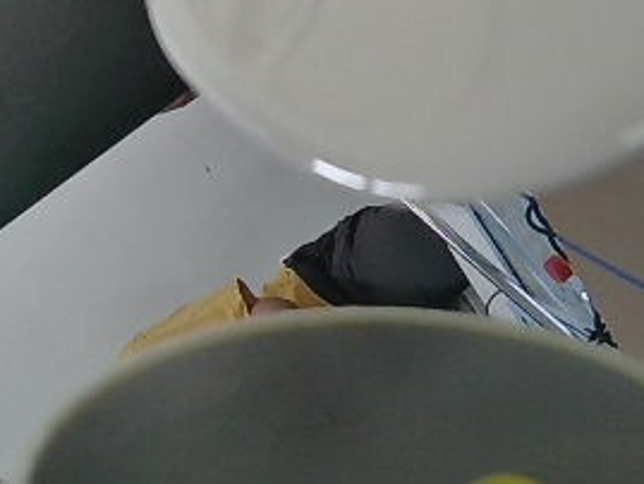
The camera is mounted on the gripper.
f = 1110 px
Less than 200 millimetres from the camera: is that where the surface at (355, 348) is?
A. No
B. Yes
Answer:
B
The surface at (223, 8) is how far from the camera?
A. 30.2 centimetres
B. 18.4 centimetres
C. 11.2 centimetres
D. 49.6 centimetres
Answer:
C
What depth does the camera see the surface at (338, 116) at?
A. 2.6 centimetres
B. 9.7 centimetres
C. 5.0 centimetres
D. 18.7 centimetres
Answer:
B
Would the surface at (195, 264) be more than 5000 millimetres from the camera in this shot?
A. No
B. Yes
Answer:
A
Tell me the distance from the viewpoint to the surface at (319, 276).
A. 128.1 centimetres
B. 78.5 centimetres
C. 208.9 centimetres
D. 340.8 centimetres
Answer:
C
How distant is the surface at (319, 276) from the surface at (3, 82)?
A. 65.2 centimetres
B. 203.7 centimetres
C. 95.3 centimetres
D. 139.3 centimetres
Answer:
D
